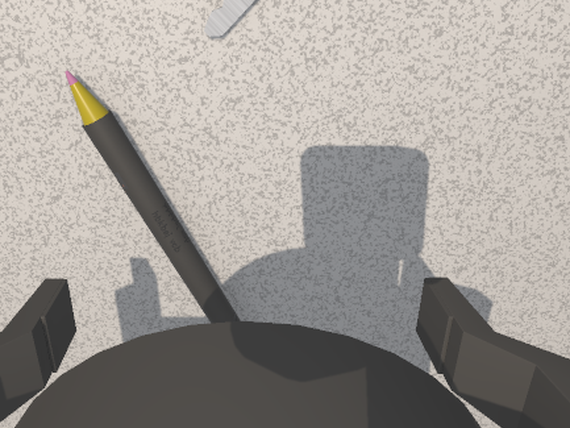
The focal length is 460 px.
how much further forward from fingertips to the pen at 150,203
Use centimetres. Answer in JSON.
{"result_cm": 3.7}
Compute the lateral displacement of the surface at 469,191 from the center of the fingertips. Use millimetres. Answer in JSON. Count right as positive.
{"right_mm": 82}
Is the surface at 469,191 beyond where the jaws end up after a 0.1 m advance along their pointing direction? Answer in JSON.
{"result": false}
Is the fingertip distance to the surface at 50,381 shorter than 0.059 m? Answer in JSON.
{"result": false}
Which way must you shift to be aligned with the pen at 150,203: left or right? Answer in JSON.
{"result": "left"}
